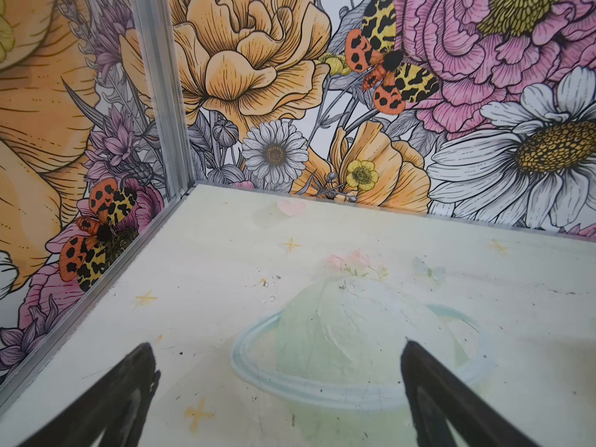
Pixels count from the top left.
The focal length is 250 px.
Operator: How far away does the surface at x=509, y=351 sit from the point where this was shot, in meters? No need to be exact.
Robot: 0.29 meters
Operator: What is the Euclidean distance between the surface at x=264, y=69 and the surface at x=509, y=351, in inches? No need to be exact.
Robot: 19 inches
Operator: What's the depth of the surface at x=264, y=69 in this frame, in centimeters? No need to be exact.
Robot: 40 centimeters
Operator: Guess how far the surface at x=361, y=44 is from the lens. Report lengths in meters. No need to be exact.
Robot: 0.36 meters
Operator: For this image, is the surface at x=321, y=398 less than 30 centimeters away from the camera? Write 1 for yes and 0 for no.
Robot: 1
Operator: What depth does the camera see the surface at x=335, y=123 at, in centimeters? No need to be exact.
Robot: 43 centimeters
